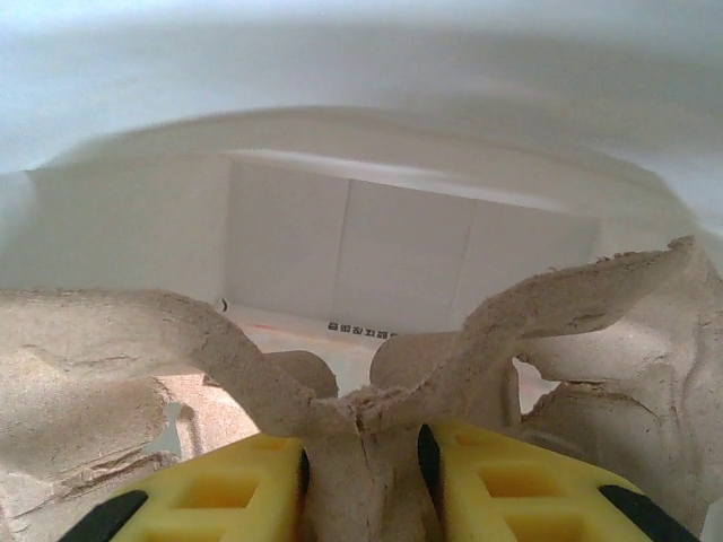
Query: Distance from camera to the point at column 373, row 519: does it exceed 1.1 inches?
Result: Yes
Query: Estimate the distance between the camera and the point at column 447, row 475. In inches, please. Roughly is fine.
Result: 3 inches
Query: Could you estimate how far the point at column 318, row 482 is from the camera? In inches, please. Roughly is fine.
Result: 3 inches
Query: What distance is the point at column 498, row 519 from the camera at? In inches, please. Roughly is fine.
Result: 2 inches
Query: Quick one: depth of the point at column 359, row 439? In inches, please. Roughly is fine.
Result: 3 inches
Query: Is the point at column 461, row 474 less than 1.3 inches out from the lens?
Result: No
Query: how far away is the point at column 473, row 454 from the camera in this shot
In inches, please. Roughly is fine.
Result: 3 inches
